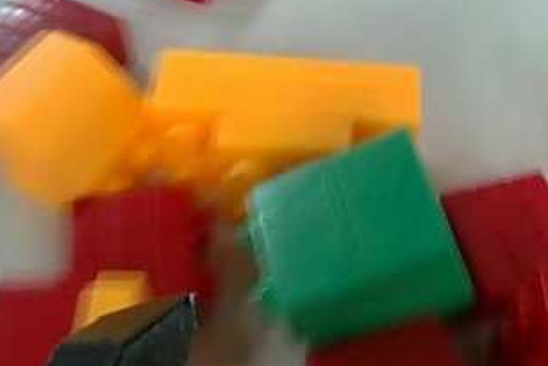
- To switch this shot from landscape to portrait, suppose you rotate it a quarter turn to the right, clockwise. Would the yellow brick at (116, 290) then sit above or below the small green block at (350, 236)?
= above
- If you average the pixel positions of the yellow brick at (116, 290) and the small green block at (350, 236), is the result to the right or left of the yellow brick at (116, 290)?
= right
